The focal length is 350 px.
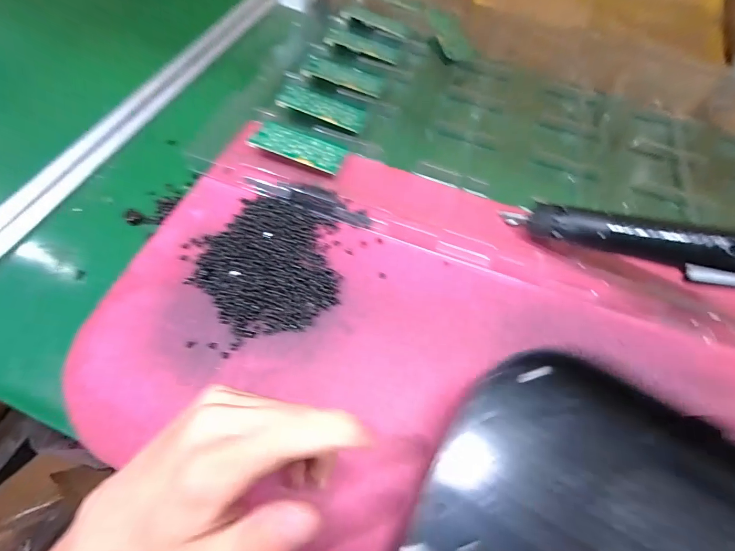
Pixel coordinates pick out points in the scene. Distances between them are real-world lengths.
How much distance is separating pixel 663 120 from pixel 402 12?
1.233 ft

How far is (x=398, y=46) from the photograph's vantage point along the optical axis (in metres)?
0.467

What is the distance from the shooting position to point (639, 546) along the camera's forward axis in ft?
0.700

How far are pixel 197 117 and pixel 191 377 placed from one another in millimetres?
277

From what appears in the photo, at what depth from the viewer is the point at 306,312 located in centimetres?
29.2

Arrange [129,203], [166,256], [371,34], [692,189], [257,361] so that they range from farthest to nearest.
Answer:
1. [371,34]
2. [692,189]
3. [129,203]
4. [166,256]
5. [257,361]

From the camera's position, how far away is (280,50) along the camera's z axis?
431 mm

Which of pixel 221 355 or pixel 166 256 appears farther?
pixel 166 256

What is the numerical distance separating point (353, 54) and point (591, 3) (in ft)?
2.517

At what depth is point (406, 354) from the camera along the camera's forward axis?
286 millimetres

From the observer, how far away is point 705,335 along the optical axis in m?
0.311

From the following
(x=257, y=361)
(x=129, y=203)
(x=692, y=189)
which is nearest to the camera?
(x=257, y=361)

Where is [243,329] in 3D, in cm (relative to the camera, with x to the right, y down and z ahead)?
(-9.9, 4.3, 28.2)

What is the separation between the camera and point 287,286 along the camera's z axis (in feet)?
0.976

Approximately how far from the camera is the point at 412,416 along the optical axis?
26.0 cm

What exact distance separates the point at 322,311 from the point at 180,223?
0.510ft

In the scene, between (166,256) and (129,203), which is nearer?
(166,256)

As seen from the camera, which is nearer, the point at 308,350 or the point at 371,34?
the point at 308,350

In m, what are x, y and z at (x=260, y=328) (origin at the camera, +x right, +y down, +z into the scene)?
(-0.086, 0.043, 0.283)

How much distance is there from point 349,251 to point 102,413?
221 millimetres

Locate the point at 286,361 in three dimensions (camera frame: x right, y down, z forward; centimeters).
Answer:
(-6.2, 6.6, 27.2)

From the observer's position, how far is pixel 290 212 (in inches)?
12.90

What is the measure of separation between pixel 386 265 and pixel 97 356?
0.235 meters
